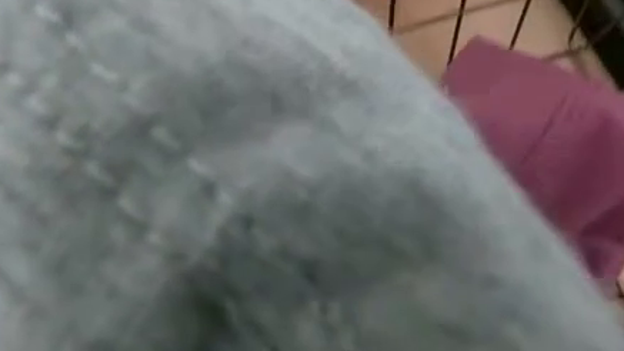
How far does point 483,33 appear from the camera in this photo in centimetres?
22.1

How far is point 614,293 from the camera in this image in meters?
0.19

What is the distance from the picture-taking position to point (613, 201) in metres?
0.13

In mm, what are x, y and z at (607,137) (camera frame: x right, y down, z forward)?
(80, -11, 133)

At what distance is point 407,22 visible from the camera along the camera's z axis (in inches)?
8.77

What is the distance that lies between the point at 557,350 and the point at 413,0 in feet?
0.71

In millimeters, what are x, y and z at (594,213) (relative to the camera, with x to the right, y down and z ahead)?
(74, 10, 131)

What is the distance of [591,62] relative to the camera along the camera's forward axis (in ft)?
0.71

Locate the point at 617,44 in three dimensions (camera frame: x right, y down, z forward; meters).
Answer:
(0.130, -0.056, 0.208)

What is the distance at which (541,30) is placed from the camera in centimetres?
22.1

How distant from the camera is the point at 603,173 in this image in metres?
0.13

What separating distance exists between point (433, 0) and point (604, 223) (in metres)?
0.14

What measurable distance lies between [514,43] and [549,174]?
0.336 feet

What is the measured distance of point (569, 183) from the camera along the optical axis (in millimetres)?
133

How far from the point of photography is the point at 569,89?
14.1cm

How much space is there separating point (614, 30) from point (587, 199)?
0.378 feet
